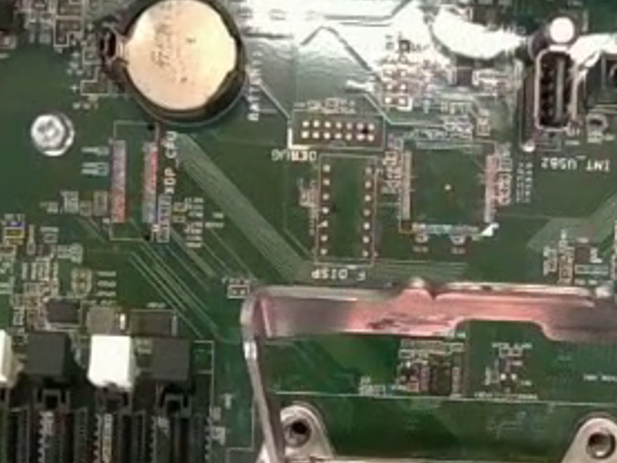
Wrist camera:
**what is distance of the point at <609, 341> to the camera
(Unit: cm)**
15.9cm

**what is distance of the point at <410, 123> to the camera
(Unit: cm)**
16.6cm

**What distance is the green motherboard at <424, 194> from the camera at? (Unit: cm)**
16.4cm

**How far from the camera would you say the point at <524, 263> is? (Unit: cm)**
16.2cm

